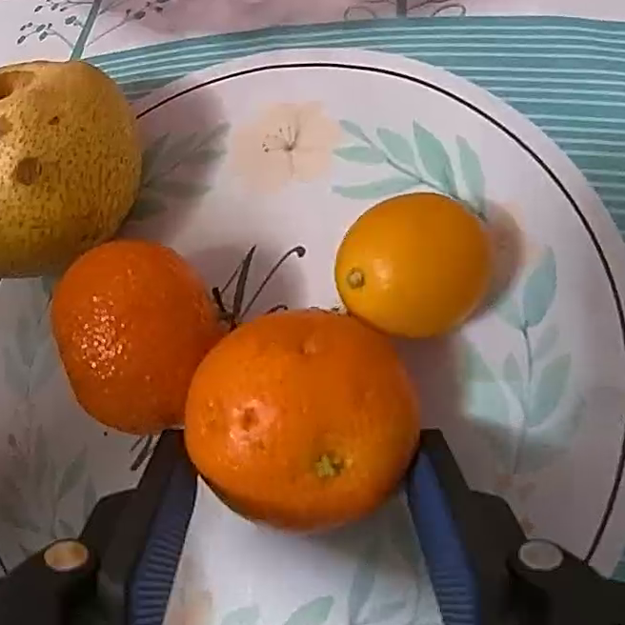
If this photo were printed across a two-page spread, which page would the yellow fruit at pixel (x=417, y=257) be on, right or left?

right

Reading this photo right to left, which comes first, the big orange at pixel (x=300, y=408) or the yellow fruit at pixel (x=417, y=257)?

the yellow fruit

